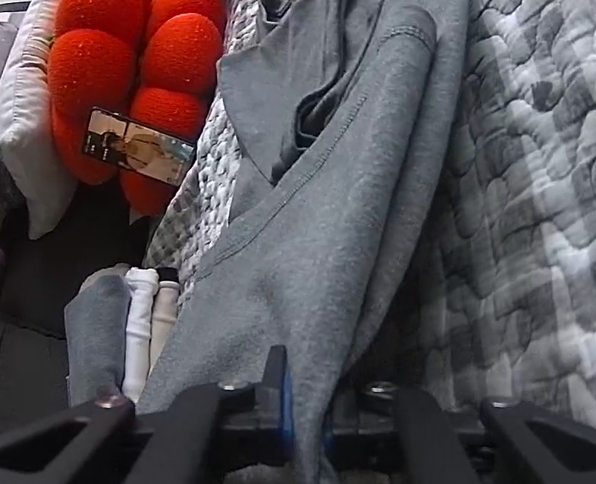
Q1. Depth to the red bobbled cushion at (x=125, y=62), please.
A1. Around 0.702 m.

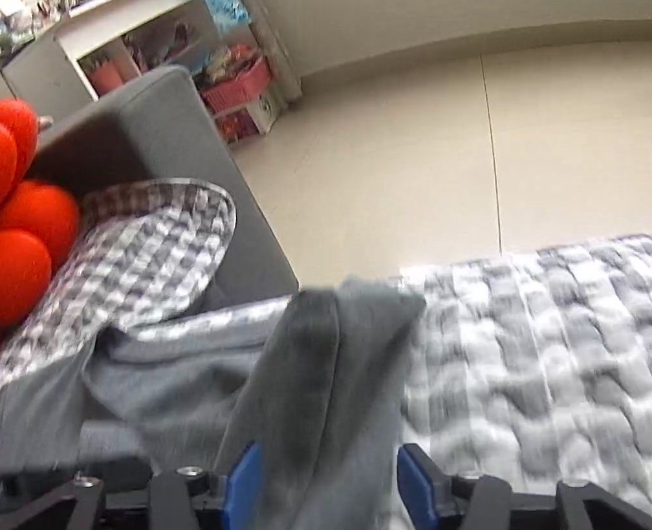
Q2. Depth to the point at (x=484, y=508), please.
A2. Around 0.077 m.

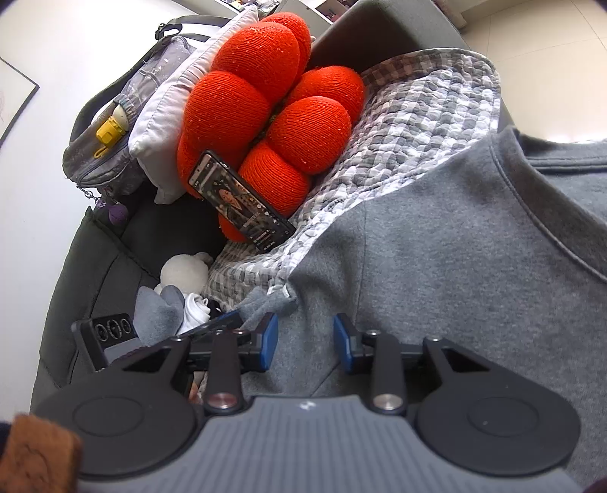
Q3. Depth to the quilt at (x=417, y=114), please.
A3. Around 0.297 m.

